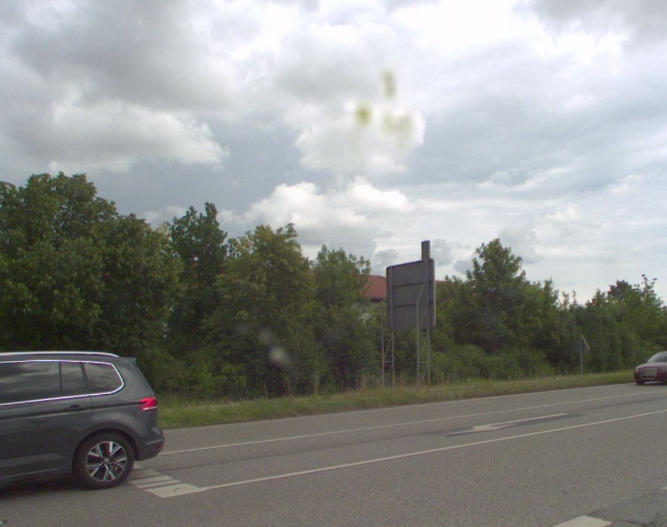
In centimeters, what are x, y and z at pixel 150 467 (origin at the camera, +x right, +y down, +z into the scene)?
(-230, 254, 731)

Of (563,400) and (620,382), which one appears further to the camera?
(620,382)

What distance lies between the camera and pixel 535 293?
35691 millimetres

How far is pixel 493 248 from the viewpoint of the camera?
115 ft

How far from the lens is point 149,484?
7156mm

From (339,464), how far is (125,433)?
2.84 metres

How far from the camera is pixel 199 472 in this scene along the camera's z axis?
7.84 meters

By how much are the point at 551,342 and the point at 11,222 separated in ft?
97.4

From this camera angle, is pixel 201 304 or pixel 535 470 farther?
pixel 201 304

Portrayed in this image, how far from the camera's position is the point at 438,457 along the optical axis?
8.21 metres

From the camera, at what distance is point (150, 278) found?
2167 centimetres

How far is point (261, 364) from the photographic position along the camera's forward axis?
77.8ft

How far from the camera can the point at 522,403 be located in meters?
16.8

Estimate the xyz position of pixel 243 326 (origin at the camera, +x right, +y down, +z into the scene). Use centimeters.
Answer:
(-388, 278, 2584)

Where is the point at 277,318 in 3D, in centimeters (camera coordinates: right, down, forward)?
(-233, 237, 2506)

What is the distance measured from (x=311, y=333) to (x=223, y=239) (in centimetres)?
846

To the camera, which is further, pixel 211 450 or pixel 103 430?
pixel 211 450

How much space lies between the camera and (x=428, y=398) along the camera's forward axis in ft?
61.2

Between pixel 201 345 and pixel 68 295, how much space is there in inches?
323

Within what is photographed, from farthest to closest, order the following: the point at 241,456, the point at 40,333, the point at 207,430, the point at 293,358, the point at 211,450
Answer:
1. the point at 293,358
2. the point at 40,333
3. the point at 207,430
4. the point at 211,450
5. the point at 241,456

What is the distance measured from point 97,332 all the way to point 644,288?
136 ft

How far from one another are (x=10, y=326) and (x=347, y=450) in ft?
49.0

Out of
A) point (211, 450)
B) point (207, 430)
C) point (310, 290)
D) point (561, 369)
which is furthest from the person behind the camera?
point (561, 369)
